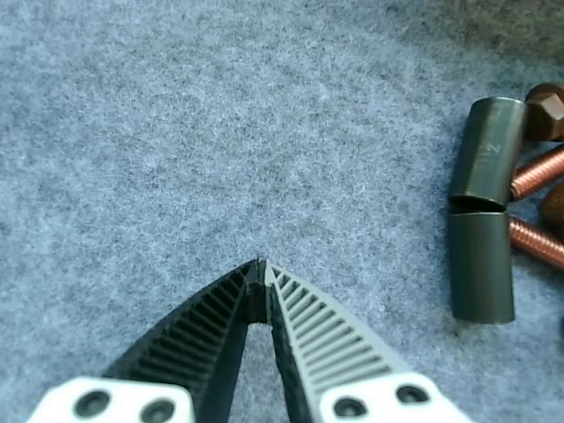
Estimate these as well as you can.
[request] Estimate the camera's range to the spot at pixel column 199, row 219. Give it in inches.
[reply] Looks like 5.2 in.
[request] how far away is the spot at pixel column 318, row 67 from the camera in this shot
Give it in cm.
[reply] 13.6 cm or so.
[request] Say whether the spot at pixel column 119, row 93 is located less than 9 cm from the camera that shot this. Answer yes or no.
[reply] no
